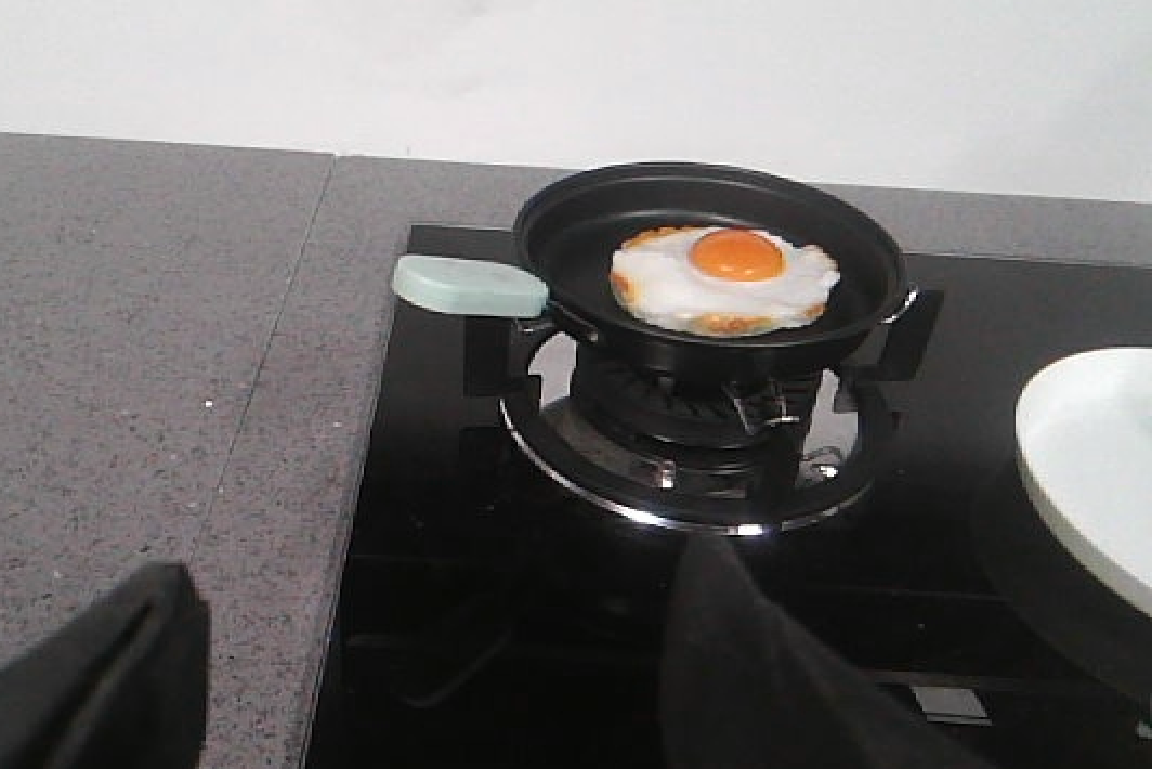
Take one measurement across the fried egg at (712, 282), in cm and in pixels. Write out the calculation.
Actual size ≈ 9.8 cm
Edge pixels: (611, 282), (836, 282)
Apparent size = 836 - 611 = 225 px
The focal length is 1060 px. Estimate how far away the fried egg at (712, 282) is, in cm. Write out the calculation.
Distance = focal length × actual size / apparent size = 1060 × 9.8 / 225 = 46.2 cm
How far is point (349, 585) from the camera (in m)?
0.410
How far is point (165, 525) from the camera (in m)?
0.436
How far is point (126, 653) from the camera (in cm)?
9.5
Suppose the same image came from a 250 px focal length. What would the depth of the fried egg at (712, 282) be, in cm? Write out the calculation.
Distance = focal length × actual size / apparent size = 250 × 9.8 / 225 = 10.9 cm
